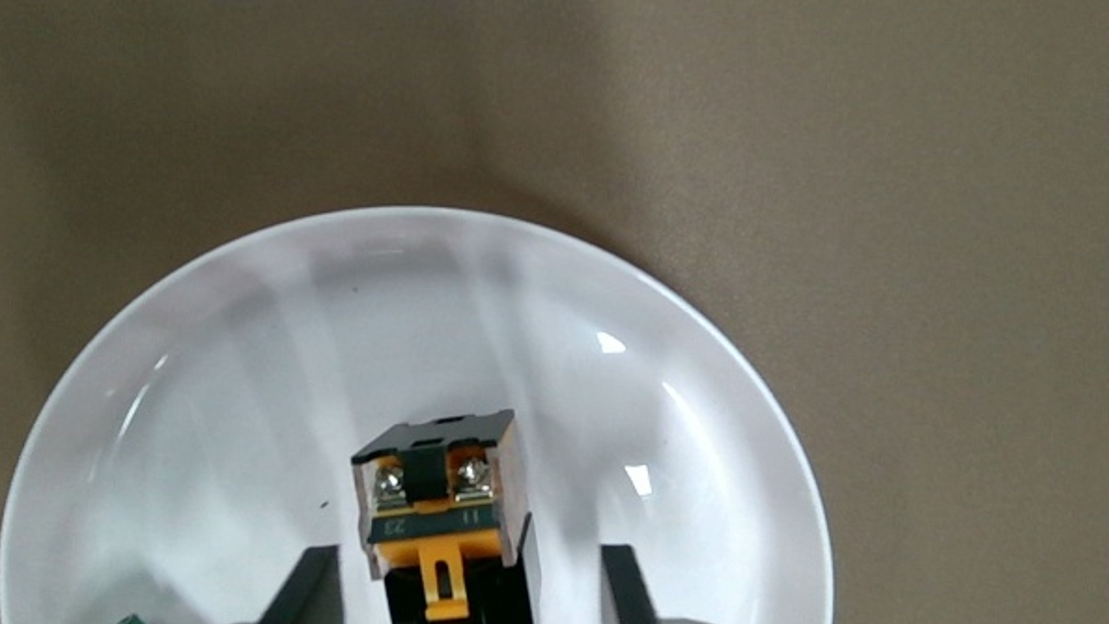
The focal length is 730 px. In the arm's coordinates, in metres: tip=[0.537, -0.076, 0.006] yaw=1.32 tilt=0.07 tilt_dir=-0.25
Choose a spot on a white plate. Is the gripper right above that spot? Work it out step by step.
White plate: at (185, 462)
Going straight down, the gripper lands at: (468, 578)
Gap right in the image ≈ -0.067 m
Gap up in the image ≈ 0.024 m
Image right, in the arm's axes = (cos(yaw), sin(yaw)) = (cos(1.32), sin(1.32)) = (0.248, 0.969)
Image up, in the arm's axes = (-sin(yaw), cos(yaw)) = (-0.969, 0.248)
Move = gap right × image right + gap up × image up = -0.067 × (0.248, 0.969) + 0.024 × (-0.969, 0.248) = (-0.040, -0.059) m
Target = tip + move = (0.537, -0.076) + (-0.040, -0.059) = (0.497, -0.135) m
Length of the move = √((-0.040)² + (-0.059)²) = 0.071 m
Lined up (within 0.02 m)? 0.071 ≥ 0.02, so no
